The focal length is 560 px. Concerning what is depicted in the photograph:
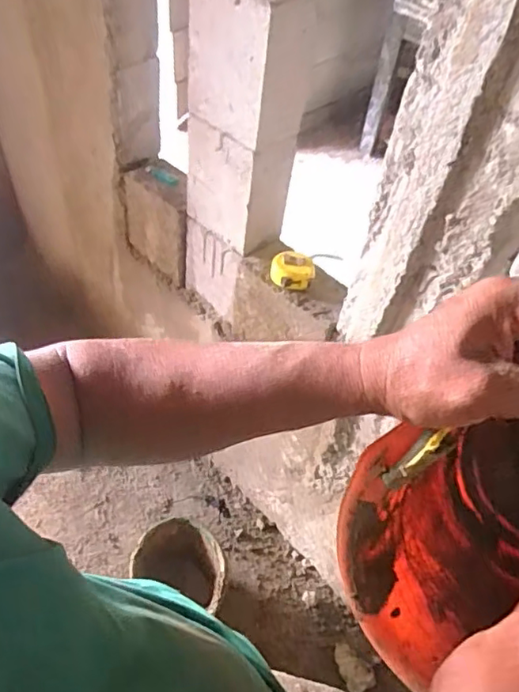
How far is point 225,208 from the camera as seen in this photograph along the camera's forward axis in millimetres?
1105

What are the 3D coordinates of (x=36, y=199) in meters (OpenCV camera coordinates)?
(-0.740, -0.449, 1.809)

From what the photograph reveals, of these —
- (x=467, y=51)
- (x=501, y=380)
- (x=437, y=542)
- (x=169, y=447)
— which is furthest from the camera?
(x=467, y=51)

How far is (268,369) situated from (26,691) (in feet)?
0.760

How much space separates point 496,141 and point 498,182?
0.137 feet

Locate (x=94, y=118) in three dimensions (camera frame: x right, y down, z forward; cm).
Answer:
(-40.6, -51.2, 136.6)

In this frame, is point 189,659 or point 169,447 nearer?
point 189,659

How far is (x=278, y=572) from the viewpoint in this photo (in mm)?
1380

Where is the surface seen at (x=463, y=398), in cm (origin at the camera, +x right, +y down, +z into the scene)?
(10.2, 3.3, 31.0)

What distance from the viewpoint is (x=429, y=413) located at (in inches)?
12.81

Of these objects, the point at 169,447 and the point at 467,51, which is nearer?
the point at 169,447

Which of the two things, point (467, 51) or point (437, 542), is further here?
point (467, 51)

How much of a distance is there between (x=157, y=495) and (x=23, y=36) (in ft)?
3.990

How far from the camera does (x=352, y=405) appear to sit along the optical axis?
1.190 feet

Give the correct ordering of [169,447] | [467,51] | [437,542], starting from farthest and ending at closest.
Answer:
[467,51], [437,542], [169,447]

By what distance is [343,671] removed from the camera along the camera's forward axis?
120.6 cm

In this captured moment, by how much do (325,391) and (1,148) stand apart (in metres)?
1.771

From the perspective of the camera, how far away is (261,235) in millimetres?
1103

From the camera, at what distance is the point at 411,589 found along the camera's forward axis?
0.447 metres

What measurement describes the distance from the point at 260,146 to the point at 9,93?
1005 mm

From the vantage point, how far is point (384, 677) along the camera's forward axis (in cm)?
121.6

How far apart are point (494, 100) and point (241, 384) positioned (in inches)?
18.17

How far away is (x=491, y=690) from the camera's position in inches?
11.02
